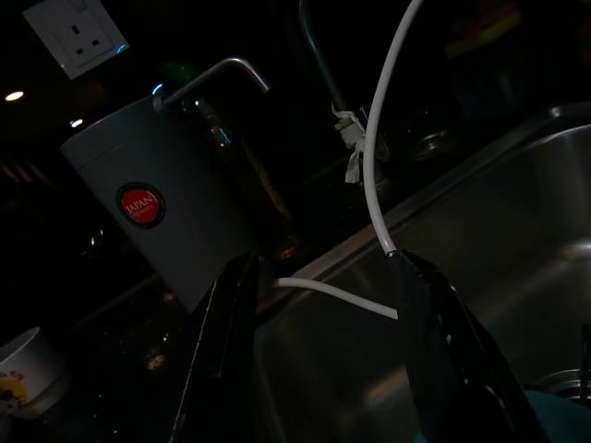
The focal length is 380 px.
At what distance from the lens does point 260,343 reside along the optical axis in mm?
387

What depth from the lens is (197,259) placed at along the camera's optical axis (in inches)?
14.59

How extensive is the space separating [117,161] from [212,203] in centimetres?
9.4

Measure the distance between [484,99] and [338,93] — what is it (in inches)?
8.83

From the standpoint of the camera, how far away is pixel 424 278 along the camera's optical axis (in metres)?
0.086

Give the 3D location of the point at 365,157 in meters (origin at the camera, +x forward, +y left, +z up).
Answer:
(0.367, -0.065, 0.061)

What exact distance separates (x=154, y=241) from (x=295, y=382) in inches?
7.91

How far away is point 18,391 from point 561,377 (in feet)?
1.965

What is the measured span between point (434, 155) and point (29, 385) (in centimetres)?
57.3

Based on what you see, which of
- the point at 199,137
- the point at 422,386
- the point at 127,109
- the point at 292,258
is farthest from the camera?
the point at 292,258

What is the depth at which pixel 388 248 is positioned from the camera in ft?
1.076

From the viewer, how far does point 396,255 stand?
0.342ft

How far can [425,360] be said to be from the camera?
80 millimetres

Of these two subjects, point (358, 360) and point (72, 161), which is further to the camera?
point (358, 360)

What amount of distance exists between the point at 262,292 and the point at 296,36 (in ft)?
1.100

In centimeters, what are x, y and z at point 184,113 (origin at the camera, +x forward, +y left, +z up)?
(37.3, 11.4, 10.5)

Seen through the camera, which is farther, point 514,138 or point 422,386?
point 514,138

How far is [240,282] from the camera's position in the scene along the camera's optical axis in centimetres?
8.9

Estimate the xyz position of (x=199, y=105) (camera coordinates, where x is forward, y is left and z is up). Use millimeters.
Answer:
(422, 111, 129)

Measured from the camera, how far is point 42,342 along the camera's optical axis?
44.0 centimetres

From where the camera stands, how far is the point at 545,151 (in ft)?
1.567

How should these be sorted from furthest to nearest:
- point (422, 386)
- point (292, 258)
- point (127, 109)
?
1. point (292, 258)
2. point (127, 109)
3. point (422, 386)

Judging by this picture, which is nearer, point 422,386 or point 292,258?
point 422,386
